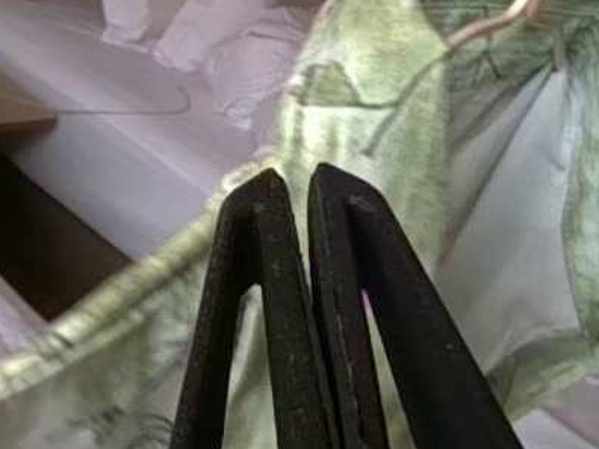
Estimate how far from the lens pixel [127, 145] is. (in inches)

72.8 in

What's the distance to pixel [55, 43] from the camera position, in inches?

80.8 in

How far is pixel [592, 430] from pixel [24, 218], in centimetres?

132.6 cm

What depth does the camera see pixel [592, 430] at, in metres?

1.401 m

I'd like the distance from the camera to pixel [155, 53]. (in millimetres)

2136 mm

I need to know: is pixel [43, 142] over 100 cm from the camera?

yes

